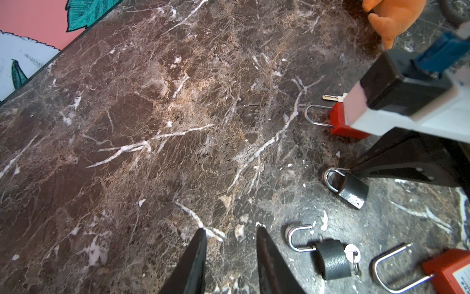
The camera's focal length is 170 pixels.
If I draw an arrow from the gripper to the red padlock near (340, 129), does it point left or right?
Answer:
right
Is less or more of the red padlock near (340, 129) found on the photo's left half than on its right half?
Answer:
less
